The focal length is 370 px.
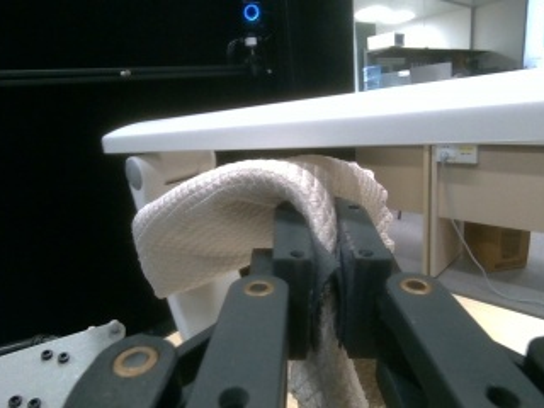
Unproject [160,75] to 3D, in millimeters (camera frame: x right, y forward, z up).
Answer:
(-344, 1155, 398)

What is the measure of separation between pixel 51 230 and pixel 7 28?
1.631 feet

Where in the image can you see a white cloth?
(221, 225)

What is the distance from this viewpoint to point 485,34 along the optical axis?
4287 millimetres

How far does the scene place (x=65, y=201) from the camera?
954 mm

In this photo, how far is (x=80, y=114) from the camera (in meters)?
1.005

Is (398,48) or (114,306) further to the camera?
(398,48)

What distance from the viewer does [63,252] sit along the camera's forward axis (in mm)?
962

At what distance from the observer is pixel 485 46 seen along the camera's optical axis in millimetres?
4332

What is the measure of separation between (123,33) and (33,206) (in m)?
0.559

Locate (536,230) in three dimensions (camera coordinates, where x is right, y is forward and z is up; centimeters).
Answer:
(108.1, 146.7, -10.8)

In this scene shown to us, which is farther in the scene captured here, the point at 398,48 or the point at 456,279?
the point at 398,48

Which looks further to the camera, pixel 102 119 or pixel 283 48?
pixel 283 48

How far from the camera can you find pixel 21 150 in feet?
2.979

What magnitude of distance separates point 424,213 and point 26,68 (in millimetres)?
1628

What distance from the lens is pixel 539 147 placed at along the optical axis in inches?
53.59

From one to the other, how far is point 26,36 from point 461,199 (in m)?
1.675

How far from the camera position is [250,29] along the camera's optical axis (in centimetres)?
140.2
